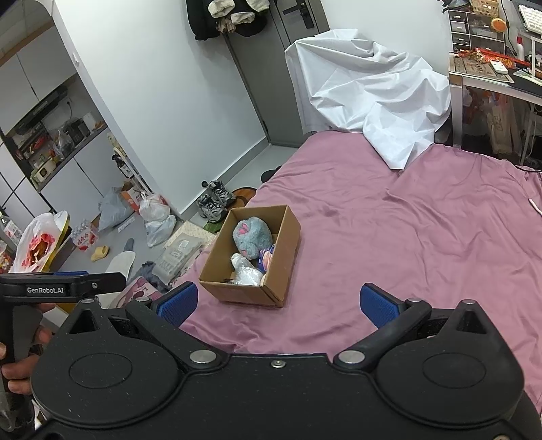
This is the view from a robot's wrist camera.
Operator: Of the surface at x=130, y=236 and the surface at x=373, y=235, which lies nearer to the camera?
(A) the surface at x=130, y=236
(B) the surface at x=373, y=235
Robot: B
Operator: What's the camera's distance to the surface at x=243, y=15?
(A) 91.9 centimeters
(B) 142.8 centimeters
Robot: A
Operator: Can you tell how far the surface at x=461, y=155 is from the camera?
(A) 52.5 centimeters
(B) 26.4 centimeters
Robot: A
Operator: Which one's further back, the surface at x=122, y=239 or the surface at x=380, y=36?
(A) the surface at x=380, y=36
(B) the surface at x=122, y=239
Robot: B
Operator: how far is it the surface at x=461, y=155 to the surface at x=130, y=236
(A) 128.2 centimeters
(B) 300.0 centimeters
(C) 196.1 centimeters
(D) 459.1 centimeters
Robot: C
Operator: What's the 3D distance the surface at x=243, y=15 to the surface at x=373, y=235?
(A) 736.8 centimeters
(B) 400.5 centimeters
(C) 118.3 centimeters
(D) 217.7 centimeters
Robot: C
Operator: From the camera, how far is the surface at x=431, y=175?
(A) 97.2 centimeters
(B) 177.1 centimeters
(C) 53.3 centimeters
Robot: C
